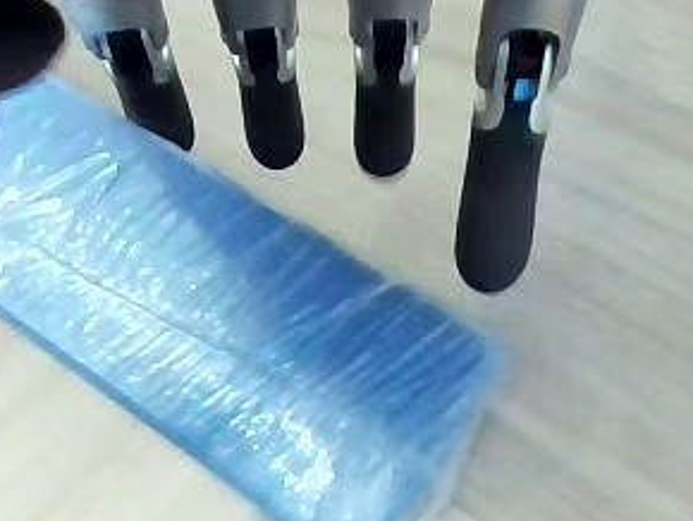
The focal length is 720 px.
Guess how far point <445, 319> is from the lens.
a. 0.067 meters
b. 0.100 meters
b.
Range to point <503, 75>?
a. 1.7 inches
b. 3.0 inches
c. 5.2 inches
c.
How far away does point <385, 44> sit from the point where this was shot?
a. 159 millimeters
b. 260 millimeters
a.
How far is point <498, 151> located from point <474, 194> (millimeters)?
12 millimeters
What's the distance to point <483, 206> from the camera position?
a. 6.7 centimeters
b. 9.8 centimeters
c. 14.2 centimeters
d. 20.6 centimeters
c.
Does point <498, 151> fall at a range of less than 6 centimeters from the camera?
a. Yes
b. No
b.
